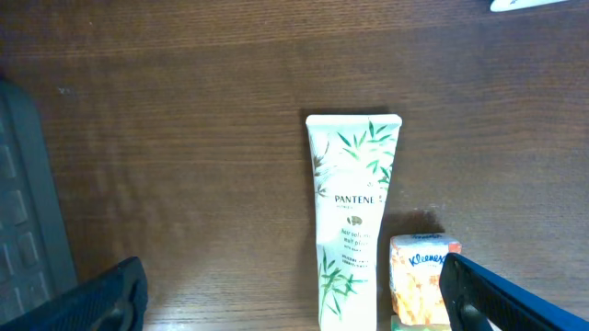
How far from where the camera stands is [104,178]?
0.933ft

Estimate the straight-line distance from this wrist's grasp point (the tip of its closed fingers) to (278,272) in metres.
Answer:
0.20

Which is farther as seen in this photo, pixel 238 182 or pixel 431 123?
pixel 238 182

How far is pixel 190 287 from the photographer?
29.7 centimetres

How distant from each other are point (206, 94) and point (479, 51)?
0.755ft

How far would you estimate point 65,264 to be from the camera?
29.0cm

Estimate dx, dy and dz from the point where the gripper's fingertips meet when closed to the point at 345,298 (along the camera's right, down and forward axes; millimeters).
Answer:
(41, 72, 143)

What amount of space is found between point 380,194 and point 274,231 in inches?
4.12

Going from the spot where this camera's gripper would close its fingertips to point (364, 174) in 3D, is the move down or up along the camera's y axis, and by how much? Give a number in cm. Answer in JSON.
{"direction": "up", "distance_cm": 2.7}

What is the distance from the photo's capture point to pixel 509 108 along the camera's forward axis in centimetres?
24.5

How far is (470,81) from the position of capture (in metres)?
0.24

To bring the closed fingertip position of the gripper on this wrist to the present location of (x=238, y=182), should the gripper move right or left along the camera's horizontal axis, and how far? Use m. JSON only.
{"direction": "left", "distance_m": 0.051}

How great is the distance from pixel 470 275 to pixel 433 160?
19.3cm

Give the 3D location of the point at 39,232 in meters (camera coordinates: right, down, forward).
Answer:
(-0.225, 0.058, 0.259)

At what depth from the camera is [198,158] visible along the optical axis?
27.4 cm

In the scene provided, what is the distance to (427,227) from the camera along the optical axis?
0.875ft

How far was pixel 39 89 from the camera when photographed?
0.28 meters

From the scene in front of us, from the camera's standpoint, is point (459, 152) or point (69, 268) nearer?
point (459, 152)

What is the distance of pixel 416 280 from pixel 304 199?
116 millimetres

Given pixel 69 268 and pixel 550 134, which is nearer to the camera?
pixel 550 134

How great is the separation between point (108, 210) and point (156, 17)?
18.6cm

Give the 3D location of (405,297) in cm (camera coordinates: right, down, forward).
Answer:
(9.3, 11.1, 25.2)

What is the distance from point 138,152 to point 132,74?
70 mm

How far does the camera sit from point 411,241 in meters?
0.25

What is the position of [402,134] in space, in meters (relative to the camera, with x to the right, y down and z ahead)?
(0.092, -0.027, 0.255)
